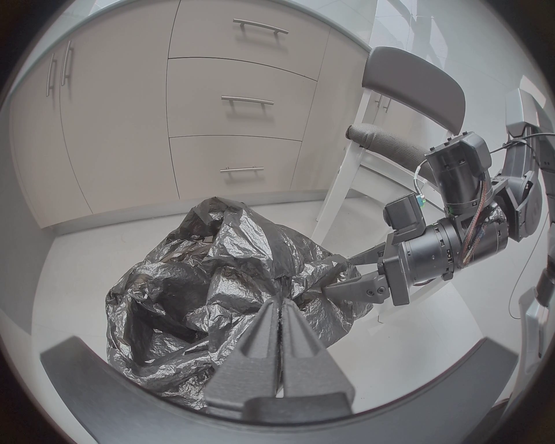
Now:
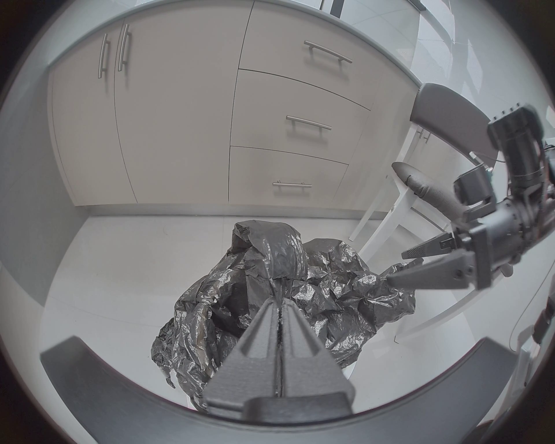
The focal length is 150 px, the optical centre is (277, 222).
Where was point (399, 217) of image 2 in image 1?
[348, 180]
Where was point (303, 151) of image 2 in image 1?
[248, 132]
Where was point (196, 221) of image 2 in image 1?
[153, 224]
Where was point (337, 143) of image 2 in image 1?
[285, 120]
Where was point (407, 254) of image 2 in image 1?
moved
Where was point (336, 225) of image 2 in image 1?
[302, 208]
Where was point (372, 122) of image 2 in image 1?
[321, 93]
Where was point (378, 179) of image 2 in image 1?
[338, 155]
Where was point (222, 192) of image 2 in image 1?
[170, 188]
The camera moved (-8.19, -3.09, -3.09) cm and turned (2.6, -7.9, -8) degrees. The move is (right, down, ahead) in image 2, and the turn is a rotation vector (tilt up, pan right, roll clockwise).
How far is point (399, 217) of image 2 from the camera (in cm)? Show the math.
Same point in image 1: (348, 180)
Lens distortion: too large to triangulate
Depth ≈ 23.9 cm
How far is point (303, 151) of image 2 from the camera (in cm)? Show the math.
Same point in image 1: (248, 132)
Lens distortion: too large to triangulate
Depth ≈ 48.0 cm
